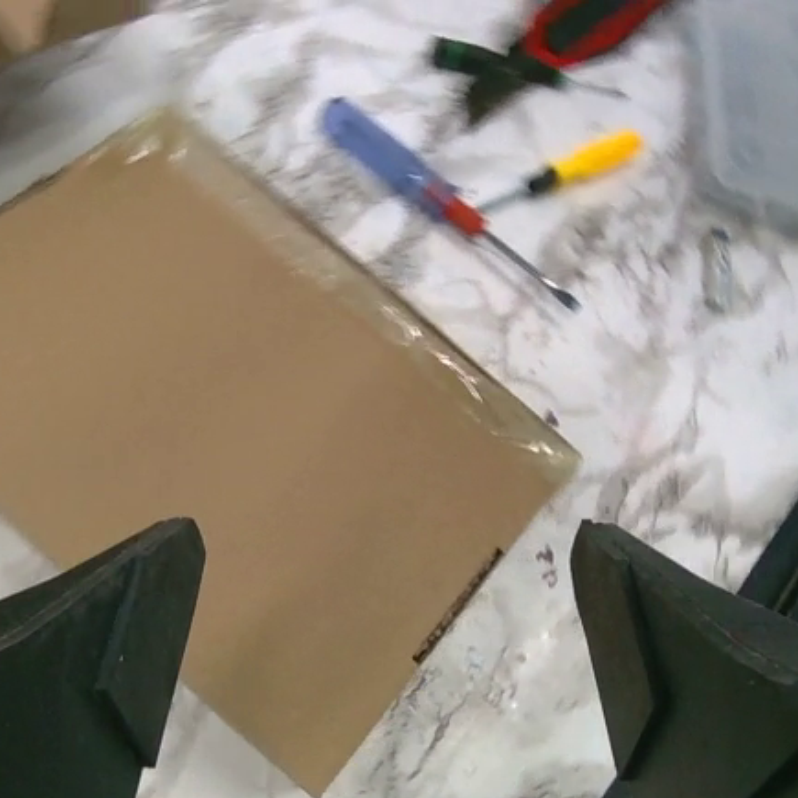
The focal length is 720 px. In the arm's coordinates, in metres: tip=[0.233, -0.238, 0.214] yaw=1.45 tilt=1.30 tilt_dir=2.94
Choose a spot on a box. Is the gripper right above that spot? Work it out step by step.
Box: at (142, 347)
Where the gripper would land: (305, 641)
Gap right in the picture ≈ -0.075 m
Gap up in the picture ≈ 0.116 m
Picture right, in the arm's axes = (cos(yaw), sin(yaw)) = (cos(1.45), sin(1.45)) = (0.121, 0.993)
Picture up, in the arm's axes = (-sin(yaw), cos(yaw)) = (-0.993, 0.121)
Move = gap right × picture right + gap up × picture up = -0.075 × (0.121, 0.993) + 0.116 × (-0.993, 0.121) = (-0.124, -0.060) m
Goal = tip + move = (0.233, -0.238) + (-0.124, -0.060) = (0.109, -0.298) m
Distance to move = √((-0.124)² + (-0.060)²) = 0.138 m
Lined up (within 0.02 m)? 0.138 ≥ 0.02, so no
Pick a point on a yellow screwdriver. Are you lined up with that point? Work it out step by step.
Yellow screwdriver: at (606, 155)
Where the gripper would land: (305, 641)
Gap right in the picture ≈ 0.182 m
Gap up in the picture ≈ 0.324 m
Picture right, in the arm's axes = (cos(yaw), sin(yaw)) = (cos(1.45), sin(1.45)) = (0.121, 0.993)
Picture up, in the arm's axes = (-sin(yaw), cos(yaw)) = (-0.993, 0.121)
Move = gap right × picture right + gap up × picture up = 0.182 × (0.121, 0.993) + 0.324 × (-0.993, 0.121) = (-0.300, 0.220) m
Goal = tip + move = (0.233, -0.238) + (-0.300, 0.220) = (-0.067, -0.018) m
Distance to move = √((-0.300)² + 0.220²) = 0.372 m
Lined up (within 0.02 m)? 0.372 ≥ 0.02, so no
